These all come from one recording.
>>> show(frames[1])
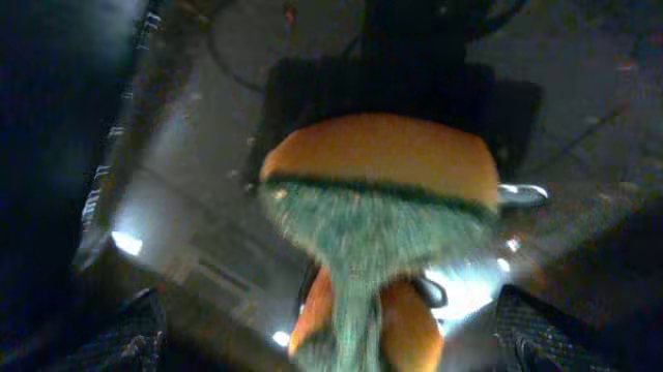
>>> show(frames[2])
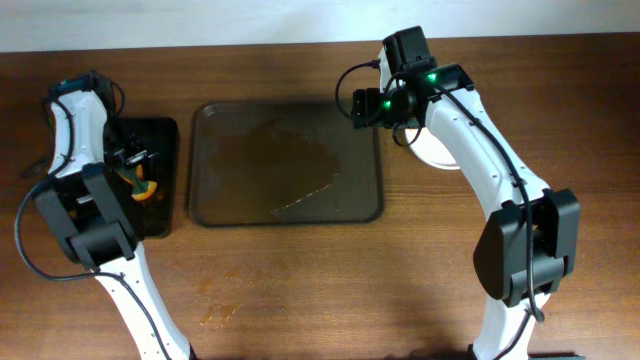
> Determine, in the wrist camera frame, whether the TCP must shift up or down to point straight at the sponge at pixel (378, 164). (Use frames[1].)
Needs to go up.
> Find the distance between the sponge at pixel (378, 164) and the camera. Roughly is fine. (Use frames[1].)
7 cm or so.
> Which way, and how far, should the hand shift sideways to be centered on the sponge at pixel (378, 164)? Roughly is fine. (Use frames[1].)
About 1 cm to the right, I think.
